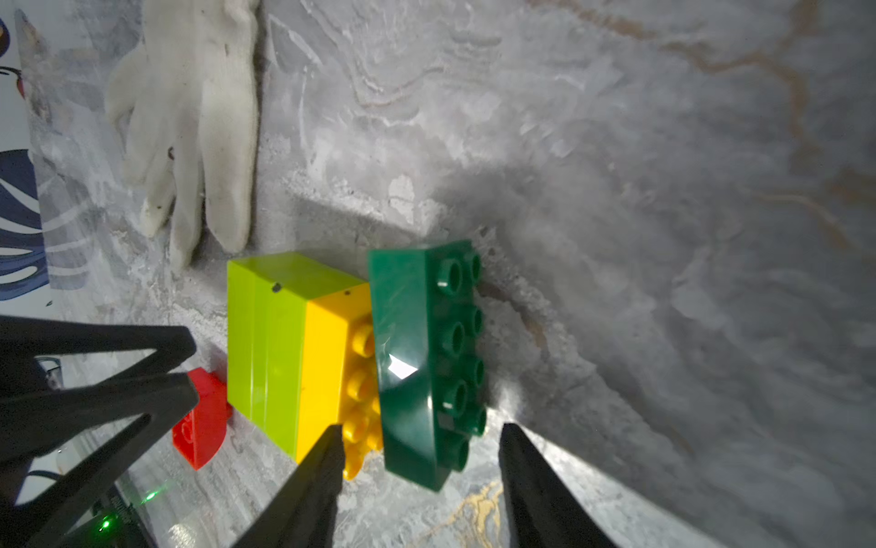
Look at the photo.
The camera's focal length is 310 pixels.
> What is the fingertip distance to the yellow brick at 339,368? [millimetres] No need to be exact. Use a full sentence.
The yellow brick at 339,368 sits 35mm from the gripper's fingertips.
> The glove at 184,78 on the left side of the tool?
Yes
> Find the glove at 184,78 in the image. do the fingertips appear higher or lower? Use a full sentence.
The fingertips are lower in the image.
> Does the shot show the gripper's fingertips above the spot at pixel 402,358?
No.
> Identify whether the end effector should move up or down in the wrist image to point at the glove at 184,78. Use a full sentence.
In the camera picture, the vertical way to aim at the glove at 184,78 is up.
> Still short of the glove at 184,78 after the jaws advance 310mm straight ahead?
No
